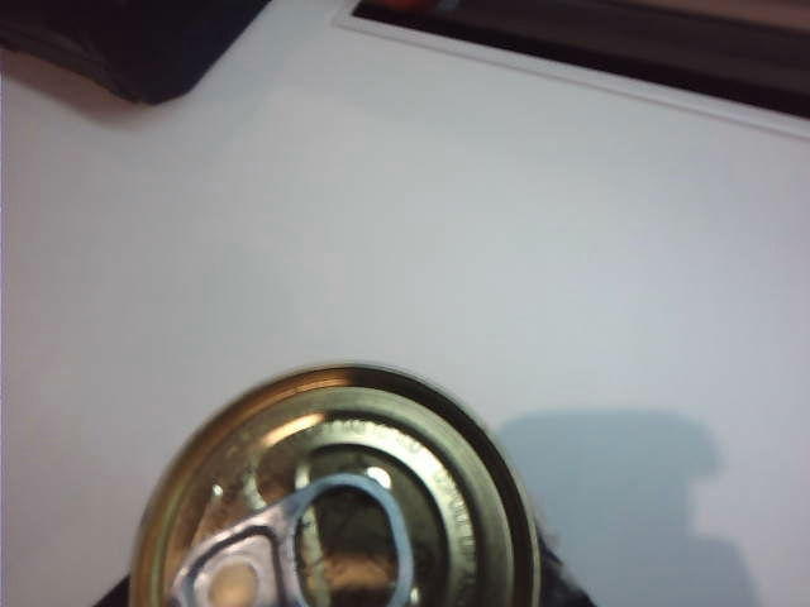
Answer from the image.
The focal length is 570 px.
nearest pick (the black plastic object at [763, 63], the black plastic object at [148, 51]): the black plastic object at [763, 63]
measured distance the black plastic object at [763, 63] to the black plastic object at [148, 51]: 0.452m
